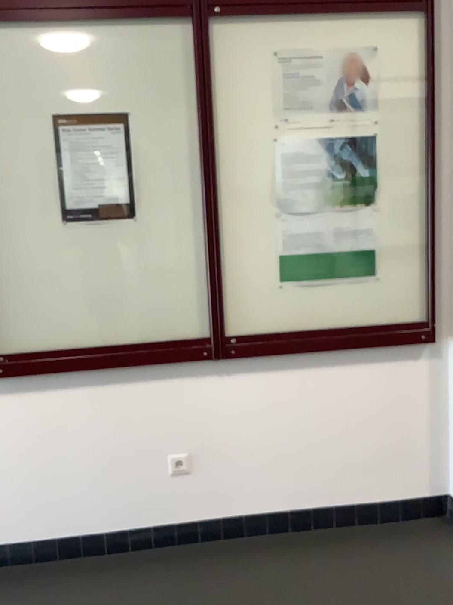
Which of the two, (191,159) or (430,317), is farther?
(430,317)

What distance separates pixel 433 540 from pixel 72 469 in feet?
4.95

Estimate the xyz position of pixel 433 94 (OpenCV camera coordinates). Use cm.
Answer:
(83, -83, 280)

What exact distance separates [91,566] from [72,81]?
6.20 ft

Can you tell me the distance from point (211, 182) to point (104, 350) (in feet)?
2.58

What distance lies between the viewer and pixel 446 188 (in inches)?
112

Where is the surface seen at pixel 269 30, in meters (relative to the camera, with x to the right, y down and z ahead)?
(0.16, -1.04, 2.67)

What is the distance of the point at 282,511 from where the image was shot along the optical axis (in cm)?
299

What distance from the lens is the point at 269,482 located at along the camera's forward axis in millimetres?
2969

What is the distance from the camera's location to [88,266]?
2707mm

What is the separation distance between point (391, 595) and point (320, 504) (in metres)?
0.58

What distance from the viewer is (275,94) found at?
2711 millimetres

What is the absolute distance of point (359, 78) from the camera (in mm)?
2741

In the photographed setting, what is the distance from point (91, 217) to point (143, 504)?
1206 mm

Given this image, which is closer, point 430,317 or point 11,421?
point 11,421

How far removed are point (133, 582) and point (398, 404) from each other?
1308mm

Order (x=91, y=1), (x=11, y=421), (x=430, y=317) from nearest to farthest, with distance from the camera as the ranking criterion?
(x=91, y=1), (x=11, y=421), (x=430, y=317)

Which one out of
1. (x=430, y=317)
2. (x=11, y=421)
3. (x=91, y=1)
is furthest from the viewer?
(x=430, y=317)

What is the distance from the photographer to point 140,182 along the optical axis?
106 inches

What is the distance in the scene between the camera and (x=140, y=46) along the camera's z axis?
2.61m

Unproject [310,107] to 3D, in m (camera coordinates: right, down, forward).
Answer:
(0.33, -0.76, 2.73)

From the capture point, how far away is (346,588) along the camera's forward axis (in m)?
2.55
